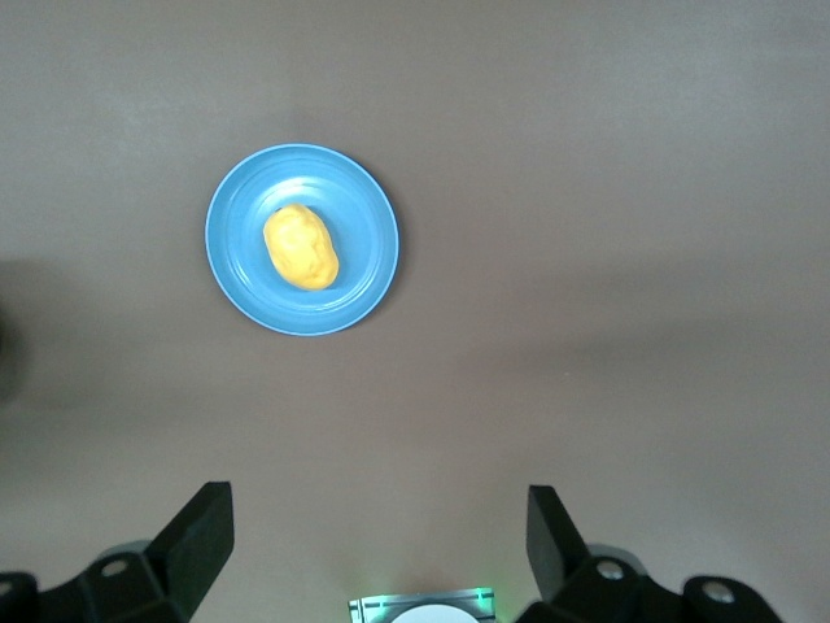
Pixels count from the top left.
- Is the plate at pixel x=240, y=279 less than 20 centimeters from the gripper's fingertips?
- no
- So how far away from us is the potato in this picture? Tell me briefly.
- Around 49.5 centimeters.
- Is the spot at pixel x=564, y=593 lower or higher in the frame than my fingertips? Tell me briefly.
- The spot at pixel x=564, y=593 is lower in the frame.
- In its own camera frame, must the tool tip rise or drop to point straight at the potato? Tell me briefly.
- In the picture, up.
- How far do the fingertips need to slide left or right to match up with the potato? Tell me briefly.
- About 10.0 centimeters to the left, I think.
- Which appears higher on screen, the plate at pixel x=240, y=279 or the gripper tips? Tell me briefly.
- In the shot, the plate at pixel x=240, y=279 appears higher than the gripper tips.
